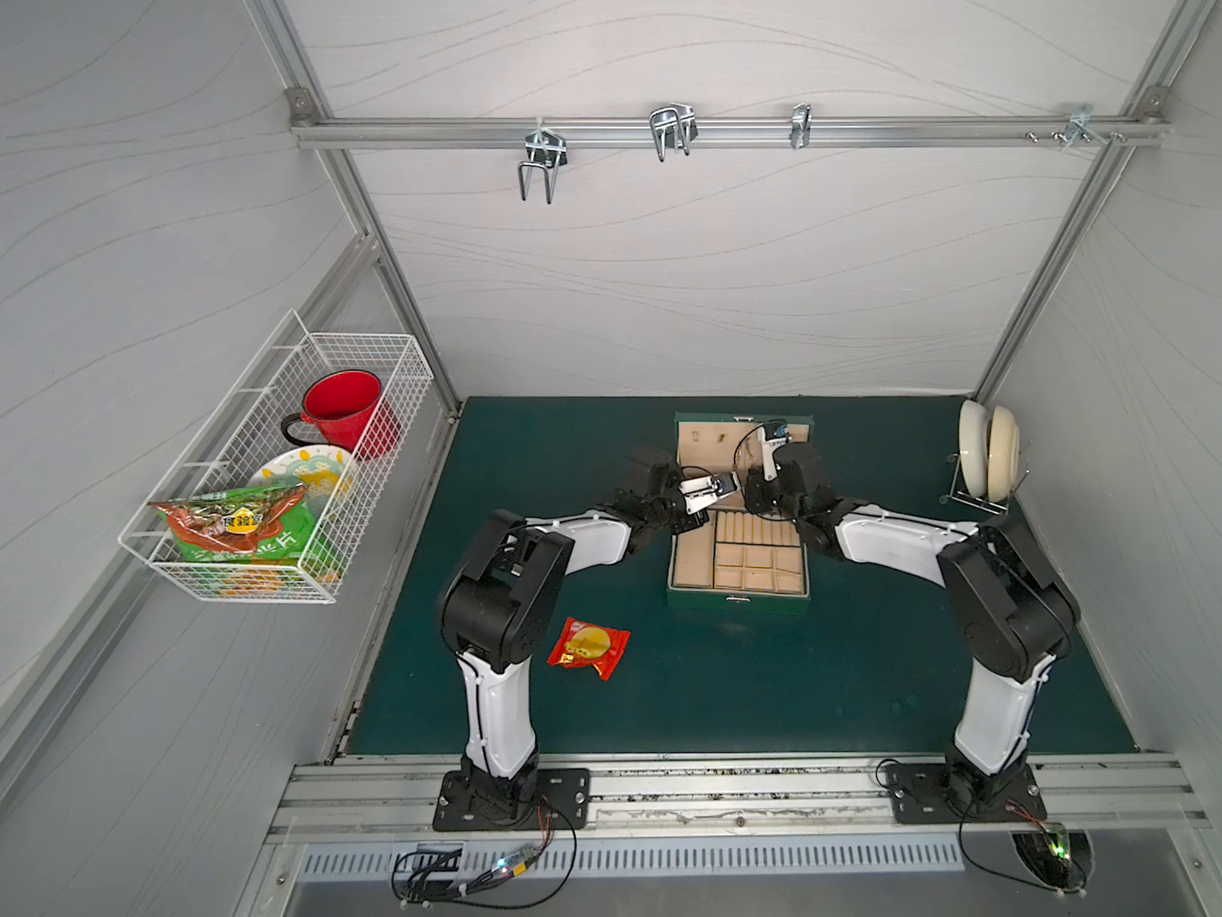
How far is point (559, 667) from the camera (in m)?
0.843
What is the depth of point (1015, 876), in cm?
69.8
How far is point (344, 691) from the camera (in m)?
0.890
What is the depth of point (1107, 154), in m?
0.859
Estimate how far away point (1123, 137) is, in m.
0.799
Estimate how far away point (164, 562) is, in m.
0.554
